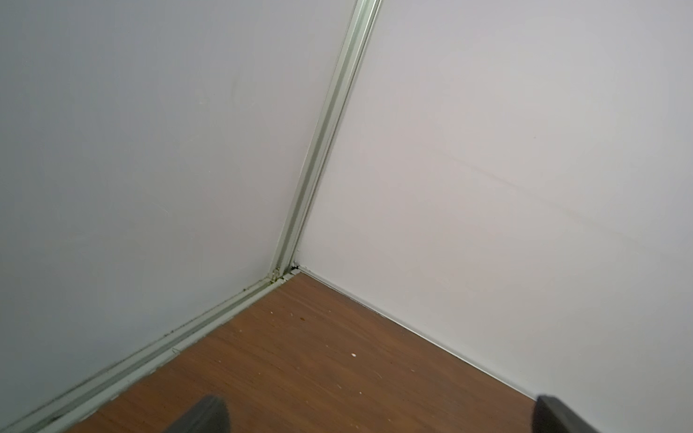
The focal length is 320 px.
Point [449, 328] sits 56 centimeters from the camera.
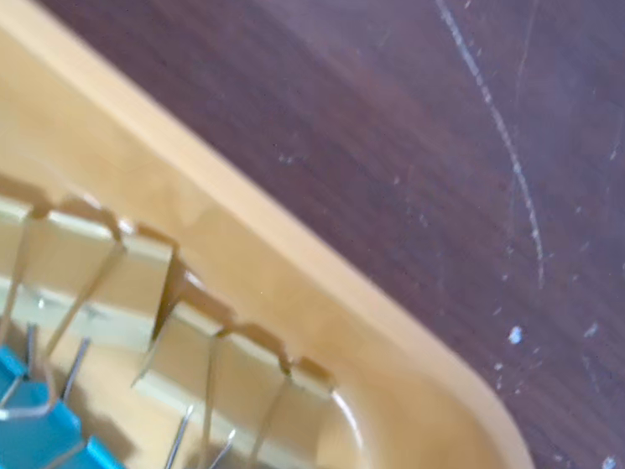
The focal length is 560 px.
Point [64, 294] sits 14 centimeters from the camera.
